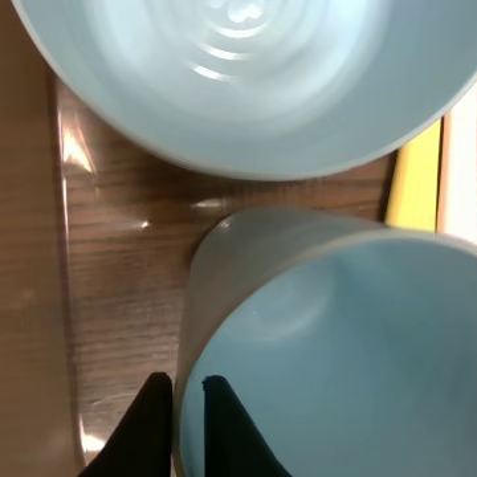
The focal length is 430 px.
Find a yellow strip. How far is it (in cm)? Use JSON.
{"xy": [415, 172], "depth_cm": 15.7}
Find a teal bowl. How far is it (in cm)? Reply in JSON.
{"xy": [256, 66], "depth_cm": 14.1}
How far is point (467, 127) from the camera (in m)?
0.156
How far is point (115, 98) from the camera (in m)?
0.114
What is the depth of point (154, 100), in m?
0.135
